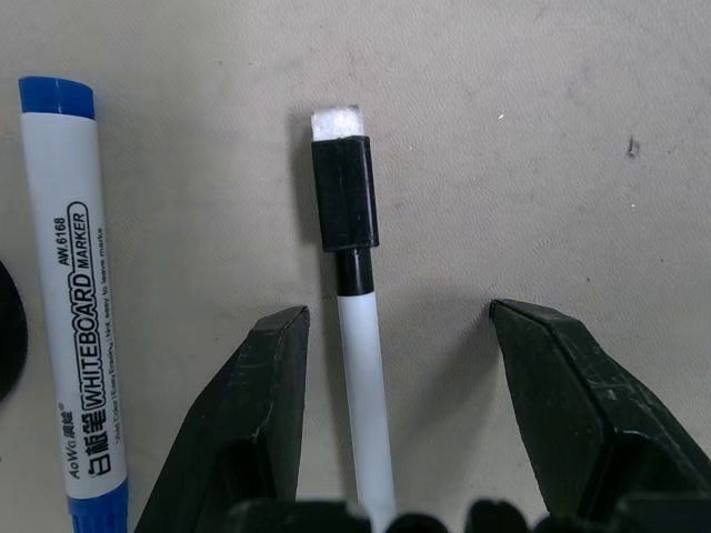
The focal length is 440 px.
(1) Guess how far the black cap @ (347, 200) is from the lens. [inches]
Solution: 3.8 in
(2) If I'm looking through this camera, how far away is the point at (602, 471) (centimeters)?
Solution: 6.3 cm
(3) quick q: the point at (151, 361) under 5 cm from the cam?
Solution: nope
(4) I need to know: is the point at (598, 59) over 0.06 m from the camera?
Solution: yep
